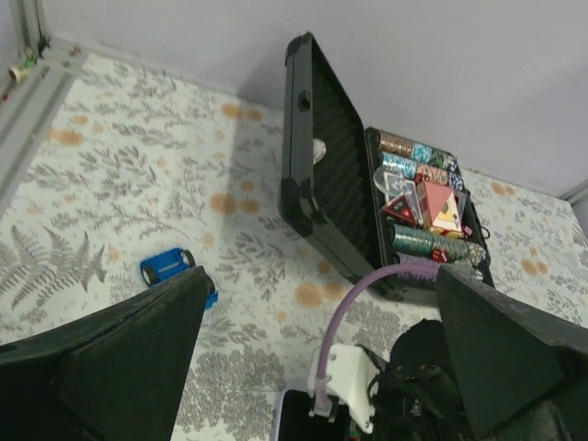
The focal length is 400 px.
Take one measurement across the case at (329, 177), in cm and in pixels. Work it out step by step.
True span ≈ 34.9 cm
Opposite edges: (308, 33), (344, 276)
Span in pixels = sqrt((344 - 308)^2 + (276 - 33)^2) = 246 px
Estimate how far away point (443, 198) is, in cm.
67.4
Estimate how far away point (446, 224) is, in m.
0.645
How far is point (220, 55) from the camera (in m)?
0.673
